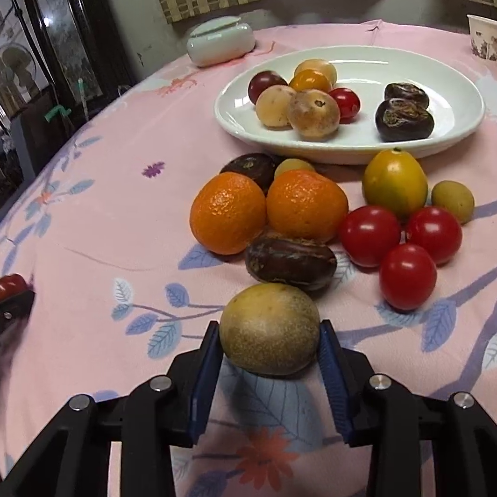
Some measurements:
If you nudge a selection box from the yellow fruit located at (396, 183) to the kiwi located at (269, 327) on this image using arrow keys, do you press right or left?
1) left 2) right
1
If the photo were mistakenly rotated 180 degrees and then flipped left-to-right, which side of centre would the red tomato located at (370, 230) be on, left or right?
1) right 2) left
1
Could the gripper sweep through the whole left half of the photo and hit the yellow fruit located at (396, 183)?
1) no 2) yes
1
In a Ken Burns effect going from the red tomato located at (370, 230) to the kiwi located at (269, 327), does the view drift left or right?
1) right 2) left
2
